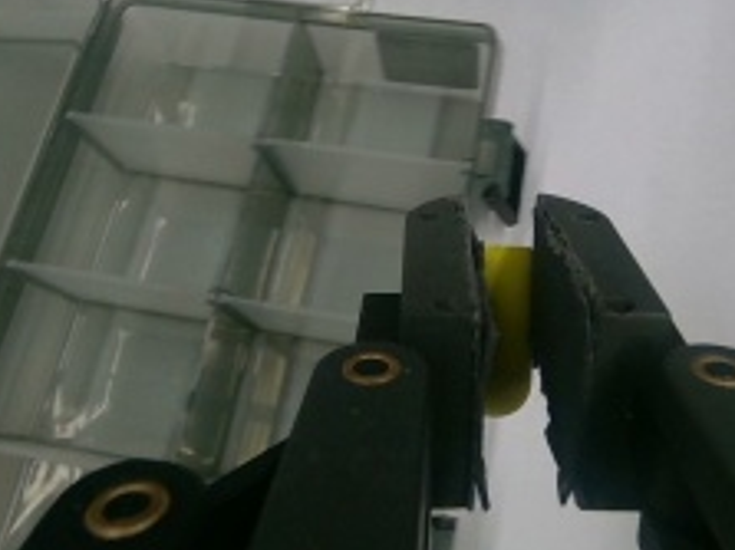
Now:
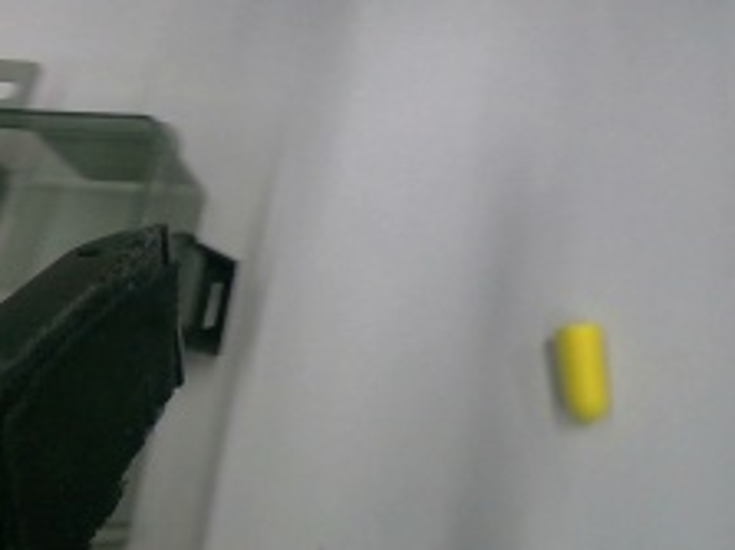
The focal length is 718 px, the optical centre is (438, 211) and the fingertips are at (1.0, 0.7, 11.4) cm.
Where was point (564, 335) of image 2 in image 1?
out of view
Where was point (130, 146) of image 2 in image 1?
[455, 50]
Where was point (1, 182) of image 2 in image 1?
[319, 78]
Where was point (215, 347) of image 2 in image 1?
[514, 221]
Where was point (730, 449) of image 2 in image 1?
out of view
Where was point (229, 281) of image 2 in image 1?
[523, 166]
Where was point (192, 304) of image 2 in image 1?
[508, 180]
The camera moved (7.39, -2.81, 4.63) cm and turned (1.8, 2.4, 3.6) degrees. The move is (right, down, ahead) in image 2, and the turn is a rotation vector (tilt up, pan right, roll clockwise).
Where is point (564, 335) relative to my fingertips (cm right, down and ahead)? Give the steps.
Match in image 1: out of view, so can't triangulate
Estimated depth: about 18.8 cm
Right of the camera = (x - centre x) * depth / focal length = (564 - 438) * 18.8 / 718 = 3.3 cm
Down from the camera = (y - centre y) * depth / focal length = (335 - 211) * 18.8 / 718 = 3.2 cm
Offset = (right, down, depth) - fingertips = (3.3, 3.2, 18.8) - (1.0, 0.7, 11.4) = (2.3, 2.5, 7.4) cm
Between the fingers? no
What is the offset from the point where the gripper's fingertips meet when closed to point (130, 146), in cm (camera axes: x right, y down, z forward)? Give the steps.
Match in image 1: (455, 50)
Lens distortion: small
Without the rotation = (455, 50) rotated by (-1.8, -2.4, -3.6) degrees = (416, 74)
Parallax in x = 416 - 130 = 286 px
Pixels from centre = 416 - 438 = -22 px
Depth = (focal length * move right - pixels from centre * move ahead) / parallax = (718 * 7.39 - (-22) * 4.63) / 286 = (5306.02 - (-101.86)) / 286 = 5407.88 / 286 = 18.9 cm
Right of the camera = (x - centre x) * depth / focal length = (130 - 438) * 18.9 / 718 = -8.1 cm
Down from the camera = (y - centre y) * depth / focal length = (146 - 211) * 18.9 / 718 = -1.7 cm
Offset = (right, down, depth) - fingertips = (-8.1, -1.7, 18.9) - (1.0, 0.7, 11.4) = (-9.1, -2.4, 7.5) cm
Between the fingers? no
